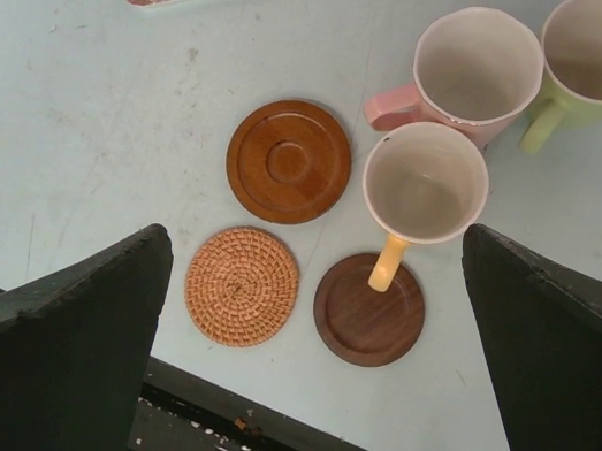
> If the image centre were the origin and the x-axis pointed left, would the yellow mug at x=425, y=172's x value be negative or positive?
Negative
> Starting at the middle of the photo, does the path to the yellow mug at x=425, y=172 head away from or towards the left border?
Away from
